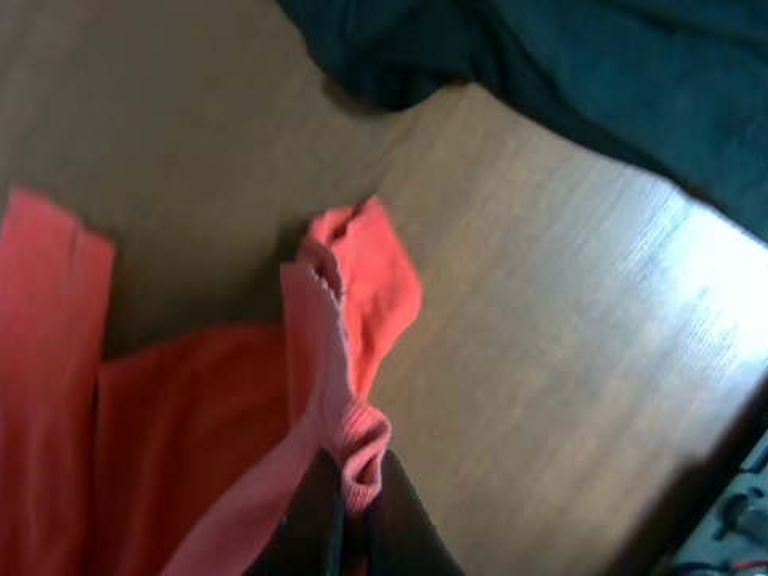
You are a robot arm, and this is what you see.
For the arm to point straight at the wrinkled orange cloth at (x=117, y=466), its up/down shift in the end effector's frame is 22.9 cm down.
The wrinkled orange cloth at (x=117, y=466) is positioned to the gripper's left.
